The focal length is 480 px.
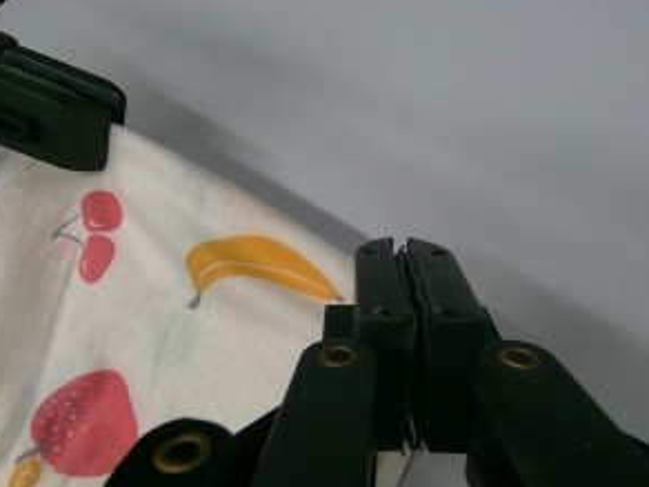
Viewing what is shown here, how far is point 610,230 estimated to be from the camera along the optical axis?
134 millimetres

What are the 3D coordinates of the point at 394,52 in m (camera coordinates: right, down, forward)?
(0.031, -0.083, 0.207)

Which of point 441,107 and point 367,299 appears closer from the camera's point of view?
point 367,299

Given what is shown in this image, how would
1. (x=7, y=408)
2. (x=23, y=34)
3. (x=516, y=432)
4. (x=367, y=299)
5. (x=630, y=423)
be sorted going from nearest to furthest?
(x=516, y=432) < (x=367, y=299) < (x=630, y=423) < (x=7, y=408) < (x=23, y=34)

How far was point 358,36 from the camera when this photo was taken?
0.22 metres

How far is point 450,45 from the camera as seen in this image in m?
0.20

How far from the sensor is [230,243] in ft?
0.49

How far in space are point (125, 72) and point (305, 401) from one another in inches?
10.89

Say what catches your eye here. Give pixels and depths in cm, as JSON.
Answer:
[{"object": "cloth", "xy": [136, 343], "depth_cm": 15.7}]

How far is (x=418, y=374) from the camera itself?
7.9 centimetres

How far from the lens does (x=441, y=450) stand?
0.250 ft

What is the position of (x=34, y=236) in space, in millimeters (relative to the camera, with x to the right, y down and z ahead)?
(-103, -2, 177)

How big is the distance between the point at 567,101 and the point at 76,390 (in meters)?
0.19

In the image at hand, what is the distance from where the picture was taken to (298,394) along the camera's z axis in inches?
2.43

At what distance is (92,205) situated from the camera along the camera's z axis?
175 mm

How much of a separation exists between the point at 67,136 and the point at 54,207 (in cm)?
3.8

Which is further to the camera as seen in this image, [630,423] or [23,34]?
[23,34]
